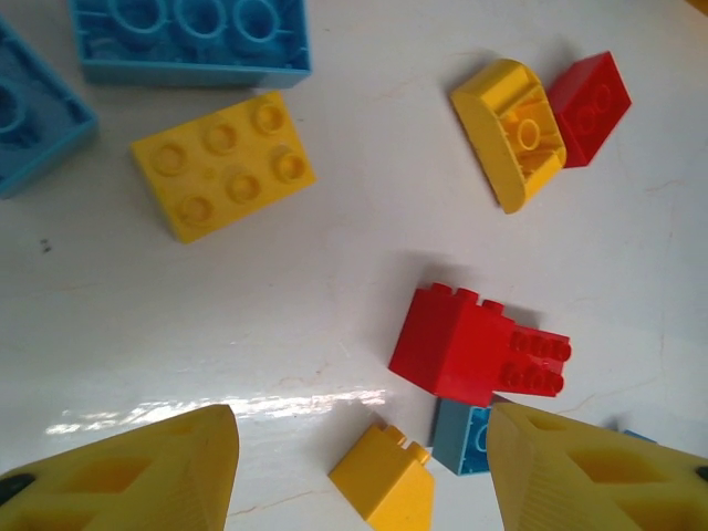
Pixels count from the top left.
Seen from the camera, does reaching the blue brick near (460, 426) from its left put the hand between the blue lego near (170, 43) and the blue brick near (460, 426)?
Answer: Yes.
Which side of the blue lego near (170, 43) is its near side to the gripper, left or right, as the camera sees it?
Answer: Right.
If a torch held at the camera lights two identical objects, which ends up lit more weakly, the blue brick near (460, 426) or the blue lego near (170, 43)?
Answer: The blue brick.
Moving the blue brick near (460, 426) and the blue lego near (170, 43) only sideways so that one eclipses the other as seen from the camera, which gets eclipsed, the blue lego near (170, 43) or the blue brick near (460, 426)?
Answer: The blue brick.
